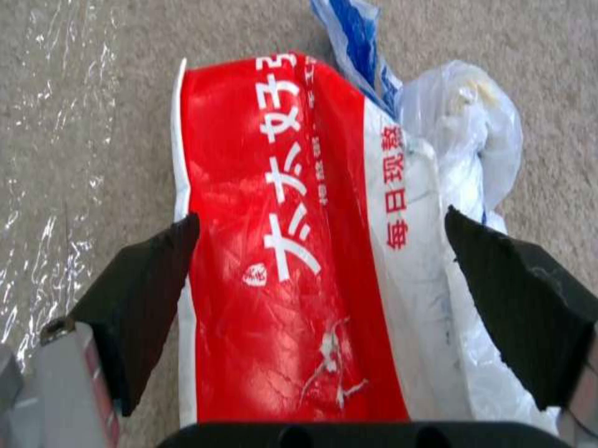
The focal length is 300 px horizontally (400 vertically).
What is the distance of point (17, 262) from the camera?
123mm

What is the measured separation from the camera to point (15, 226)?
125 millimetres

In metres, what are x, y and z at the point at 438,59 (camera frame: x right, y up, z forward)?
(0.093, 0.083, 0.202)

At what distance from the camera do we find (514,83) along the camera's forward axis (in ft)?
0.708

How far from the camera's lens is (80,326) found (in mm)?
65

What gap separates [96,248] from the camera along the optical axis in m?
0.131

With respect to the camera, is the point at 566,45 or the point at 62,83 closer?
the point at 62,83

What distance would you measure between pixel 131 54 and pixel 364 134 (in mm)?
121

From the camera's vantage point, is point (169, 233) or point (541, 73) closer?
point (169, 233)

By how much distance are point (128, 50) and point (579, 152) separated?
0.971ft

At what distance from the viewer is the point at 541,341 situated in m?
0.081

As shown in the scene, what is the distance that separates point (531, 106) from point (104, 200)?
271mm

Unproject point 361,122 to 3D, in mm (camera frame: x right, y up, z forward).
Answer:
(26, 33, 129)

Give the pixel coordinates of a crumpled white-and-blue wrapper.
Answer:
(461, 125)

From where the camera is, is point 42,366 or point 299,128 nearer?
point 42,366

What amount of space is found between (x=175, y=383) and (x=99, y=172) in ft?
0.261

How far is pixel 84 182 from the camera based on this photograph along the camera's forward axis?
0.442 ft

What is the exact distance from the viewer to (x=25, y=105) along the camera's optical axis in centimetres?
13.6
